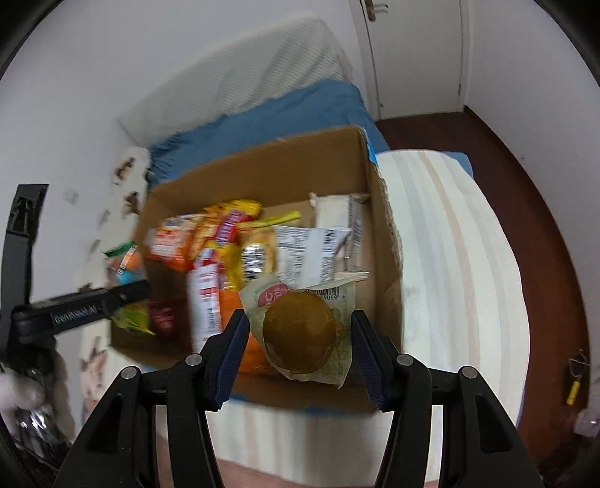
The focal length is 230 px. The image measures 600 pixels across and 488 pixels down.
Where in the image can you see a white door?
(412,56)

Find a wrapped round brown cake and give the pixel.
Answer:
(300, 330)

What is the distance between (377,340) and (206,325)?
0.23 metres

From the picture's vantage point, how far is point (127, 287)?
0.17 metres

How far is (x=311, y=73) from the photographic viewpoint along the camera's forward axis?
1.08m

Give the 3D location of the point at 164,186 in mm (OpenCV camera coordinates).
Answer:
(-198, -102, 292)

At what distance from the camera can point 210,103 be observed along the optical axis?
3.872 ft

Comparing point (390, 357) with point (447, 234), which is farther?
point (447, 234)

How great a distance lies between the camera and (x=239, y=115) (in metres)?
1.18

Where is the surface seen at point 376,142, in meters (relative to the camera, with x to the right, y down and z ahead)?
(0.307, -0.435, 0.794)

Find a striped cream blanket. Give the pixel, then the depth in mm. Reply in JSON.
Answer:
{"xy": [450, 244], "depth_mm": 224}

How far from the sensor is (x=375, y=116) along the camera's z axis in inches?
58.34

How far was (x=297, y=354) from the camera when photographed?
9.9cm

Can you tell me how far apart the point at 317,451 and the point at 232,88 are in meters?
1.61

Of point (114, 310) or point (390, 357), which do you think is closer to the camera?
point (390, 357)

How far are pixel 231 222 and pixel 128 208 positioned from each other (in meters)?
1.09

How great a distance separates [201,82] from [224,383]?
1.57m

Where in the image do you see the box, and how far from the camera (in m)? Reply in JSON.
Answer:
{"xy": [262, 169], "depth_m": 0.265}

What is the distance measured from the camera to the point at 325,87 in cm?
103.8

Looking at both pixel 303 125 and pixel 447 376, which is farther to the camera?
pixel 303 125

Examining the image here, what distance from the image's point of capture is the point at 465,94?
3.831 ft
